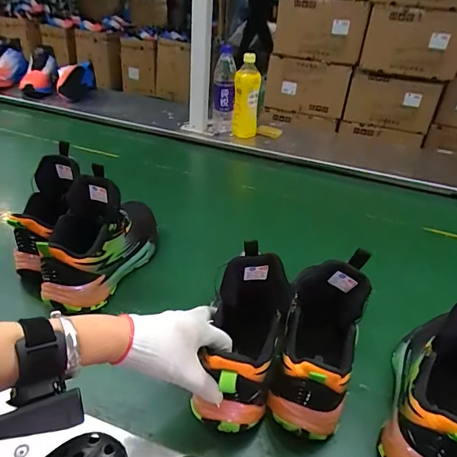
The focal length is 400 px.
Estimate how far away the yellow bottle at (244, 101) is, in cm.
111.8
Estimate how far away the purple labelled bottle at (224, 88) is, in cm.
114.4
